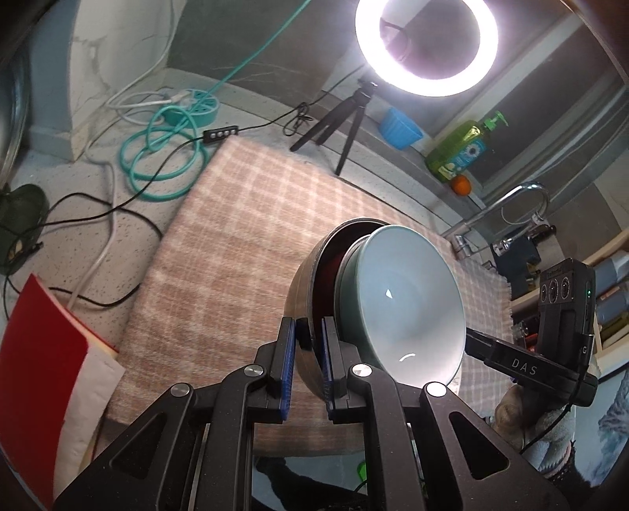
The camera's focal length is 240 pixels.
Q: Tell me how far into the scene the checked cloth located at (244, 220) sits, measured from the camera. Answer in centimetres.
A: 28
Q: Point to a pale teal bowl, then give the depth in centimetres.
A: (405, 299), 16 centimetres
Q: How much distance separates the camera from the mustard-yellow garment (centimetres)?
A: no mustard-yellow garment in this image
